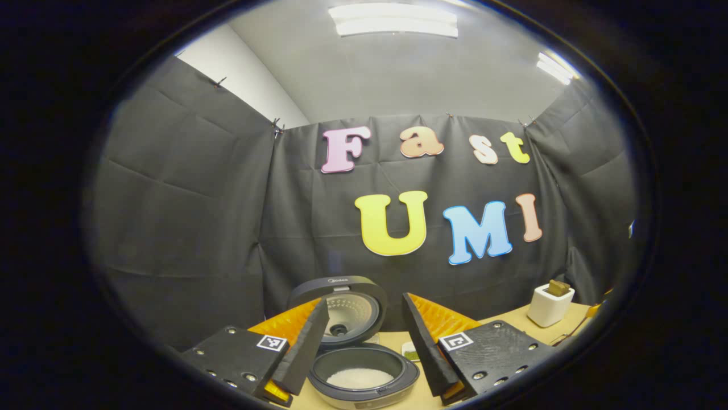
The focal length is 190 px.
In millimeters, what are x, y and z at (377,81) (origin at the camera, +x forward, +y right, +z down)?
(2322, 241, -2321)

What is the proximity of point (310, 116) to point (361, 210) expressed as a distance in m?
3.413

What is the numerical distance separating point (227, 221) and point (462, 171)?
1.321m

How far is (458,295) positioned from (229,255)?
115.8cm

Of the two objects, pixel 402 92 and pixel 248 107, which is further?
pixel 402 92

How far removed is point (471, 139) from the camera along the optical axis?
102.8 centimetres

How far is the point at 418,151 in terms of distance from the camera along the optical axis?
1035mm

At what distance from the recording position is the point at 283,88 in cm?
245.6

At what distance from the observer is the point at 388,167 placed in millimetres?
1019

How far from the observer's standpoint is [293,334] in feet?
0.277

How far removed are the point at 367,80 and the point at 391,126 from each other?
2.070 m

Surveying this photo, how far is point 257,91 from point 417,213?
2.783 meters

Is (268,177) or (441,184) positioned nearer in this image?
(441,184)

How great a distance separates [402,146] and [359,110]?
258.6cm

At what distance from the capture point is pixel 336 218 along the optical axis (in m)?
0.943

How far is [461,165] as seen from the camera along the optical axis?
3.112 ft

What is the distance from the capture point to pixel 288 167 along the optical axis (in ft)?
3.676

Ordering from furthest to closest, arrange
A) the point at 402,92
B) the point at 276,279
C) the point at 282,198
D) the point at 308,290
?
1. the point at 402,92
2. the point at 282,198
3. the point at 276,279
4. the point at 308,290

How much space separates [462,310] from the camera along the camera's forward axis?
675 millimetres

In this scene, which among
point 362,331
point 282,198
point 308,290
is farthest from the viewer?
point 282,198

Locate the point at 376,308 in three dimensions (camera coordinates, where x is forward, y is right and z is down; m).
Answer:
(0.396, 0.035, 0.299)

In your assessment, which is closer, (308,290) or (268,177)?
(308,290)

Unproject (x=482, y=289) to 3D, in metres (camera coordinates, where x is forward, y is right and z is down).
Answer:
(0.694, 0.616, 0.489)
